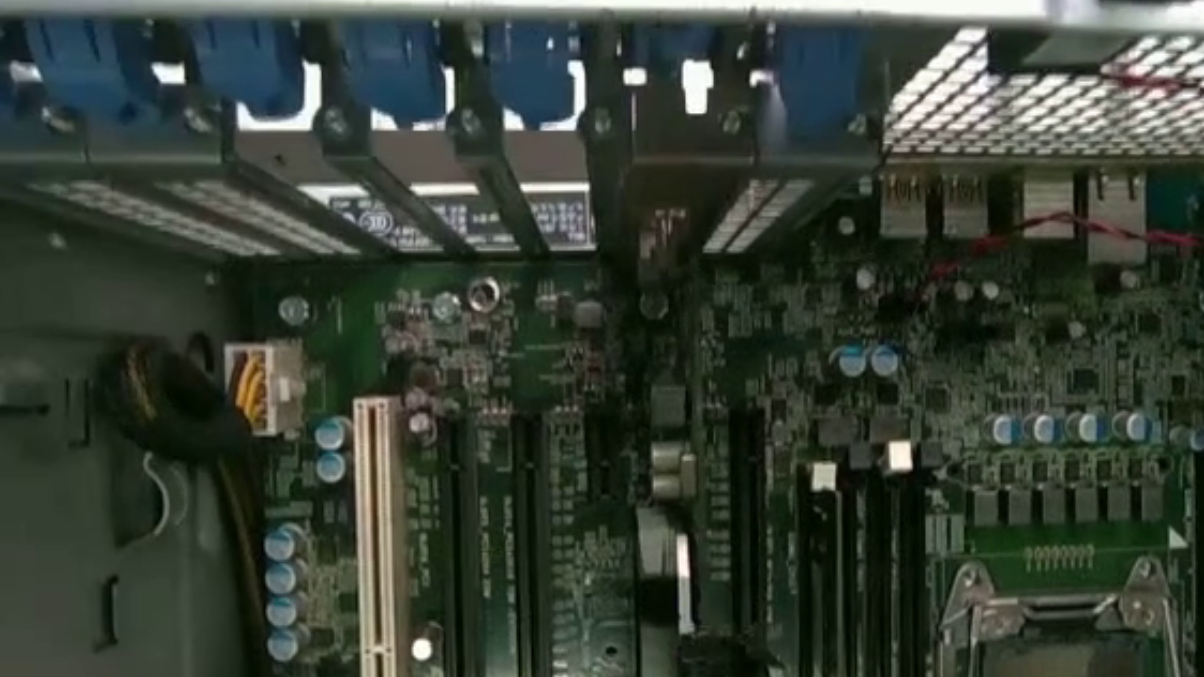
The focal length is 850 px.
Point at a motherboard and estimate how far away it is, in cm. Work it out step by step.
Location: (892, 457)
Edge pixels: (269, 488), (1197, 494)
Apparent size = sqrt((1197 - 269)^2 + (494 - 488)^2) = 928 px
True size ≈ 27.3 cm
Depth = focal length * true size / apparent size = 850 * 27.3 / 928 = 25.0 cm
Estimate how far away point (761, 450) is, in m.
0.243
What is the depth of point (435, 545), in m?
0.237
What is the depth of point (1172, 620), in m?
0.255
